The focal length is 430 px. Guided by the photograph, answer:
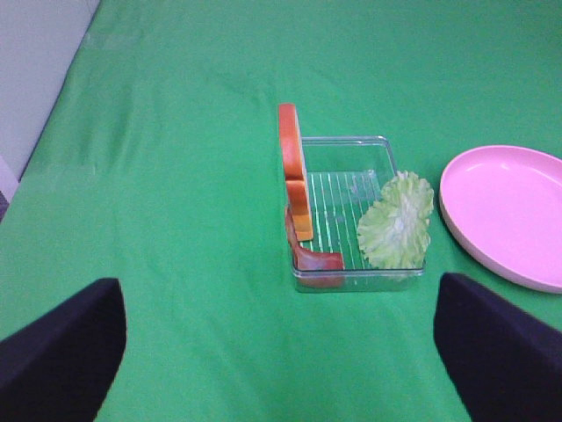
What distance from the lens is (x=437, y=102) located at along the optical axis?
26.67 inches

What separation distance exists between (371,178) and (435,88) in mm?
237

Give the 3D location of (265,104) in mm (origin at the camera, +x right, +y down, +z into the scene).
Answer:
(-21, -133, 660)

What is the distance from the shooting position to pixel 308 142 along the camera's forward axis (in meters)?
0.545

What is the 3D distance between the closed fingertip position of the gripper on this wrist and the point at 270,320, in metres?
0.332

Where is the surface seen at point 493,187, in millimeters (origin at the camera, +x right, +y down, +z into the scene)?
(275, -5, 560)

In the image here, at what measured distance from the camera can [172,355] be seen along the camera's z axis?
0.413 m

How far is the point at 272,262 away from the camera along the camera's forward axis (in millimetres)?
481

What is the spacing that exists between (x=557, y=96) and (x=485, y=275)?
1.285 ft

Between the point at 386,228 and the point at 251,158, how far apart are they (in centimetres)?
20.3

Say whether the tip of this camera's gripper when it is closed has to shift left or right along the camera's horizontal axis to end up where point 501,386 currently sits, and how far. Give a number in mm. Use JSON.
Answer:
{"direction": "right", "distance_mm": 46}

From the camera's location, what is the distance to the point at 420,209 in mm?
445

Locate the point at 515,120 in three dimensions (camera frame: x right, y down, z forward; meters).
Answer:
(0.352, -0.106, 0.654)

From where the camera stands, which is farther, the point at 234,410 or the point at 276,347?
the point at 276,347

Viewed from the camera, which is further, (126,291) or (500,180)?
(500,180)

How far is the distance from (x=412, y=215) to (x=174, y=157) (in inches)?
12.38

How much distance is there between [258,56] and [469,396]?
0.701 metres

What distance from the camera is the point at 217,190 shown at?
1.791ft

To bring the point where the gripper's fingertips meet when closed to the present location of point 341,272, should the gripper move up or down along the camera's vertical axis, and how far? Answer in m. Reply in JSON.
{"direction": "down", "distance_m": 0.048}

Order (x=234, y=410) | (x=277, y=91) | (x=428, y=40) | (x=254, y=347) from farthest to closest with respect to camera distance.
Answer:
(x=428, y=40) > (x=277, y=91) > (x=254, y=347) > (x=234, y=410)

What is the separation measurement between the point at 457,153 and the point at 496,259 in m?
0.196

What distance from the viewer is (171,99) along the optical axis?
0.659 meters

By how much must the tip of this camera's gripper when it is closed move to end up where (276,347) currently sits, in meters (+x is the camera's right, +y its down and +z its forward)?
(-0.003, 0.119, 0.300)

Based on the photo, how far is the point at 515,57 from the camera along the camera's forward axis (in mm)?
768

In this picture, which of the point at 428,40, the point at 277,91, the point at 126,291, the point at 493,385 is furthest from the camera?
the point at 428,40

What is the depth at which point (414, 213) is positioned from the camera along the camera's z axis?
453mm

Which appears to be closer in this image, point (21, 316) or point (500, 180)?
point (21, 316)
